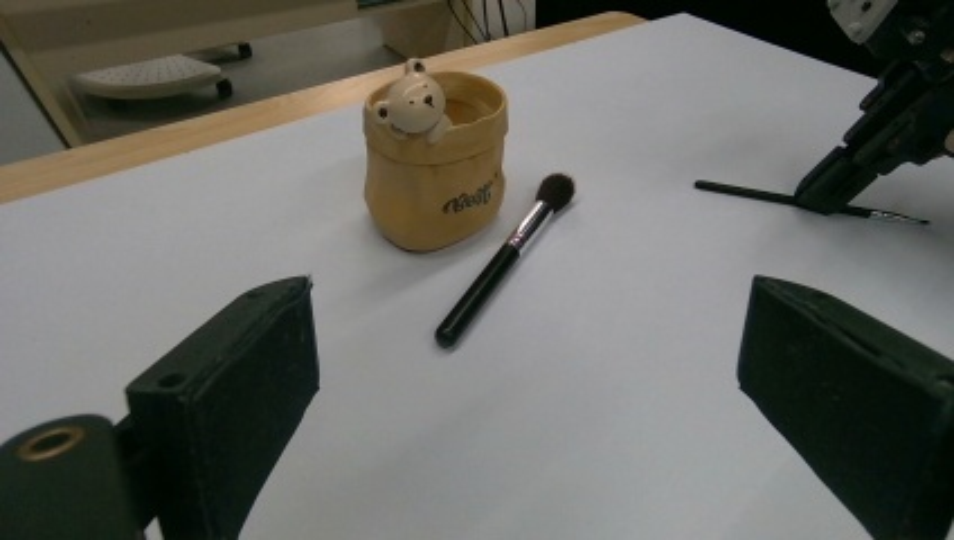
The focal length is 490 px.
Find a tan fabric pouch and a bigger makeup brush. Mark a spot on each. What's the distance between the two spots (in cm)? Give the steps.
Tan fabric pouch: at (437, 169), depth ~ 25.0 cm
Bigger makeup brush: at (502, 264), depth ~ 27.1 cm
Gap across the image ~ 5.9 cm
Depth gap = 27.1 - 25.0 = 2.1 cm
Straight-line distance = sqrt(gap across the image**2 + depth gap**2) = sqrt(5.9**2 + 2.1**2) = 6.3 cm
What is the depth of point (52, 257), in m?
0.279
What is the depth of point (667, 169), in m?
0.360
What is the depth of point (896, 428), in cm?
6.3
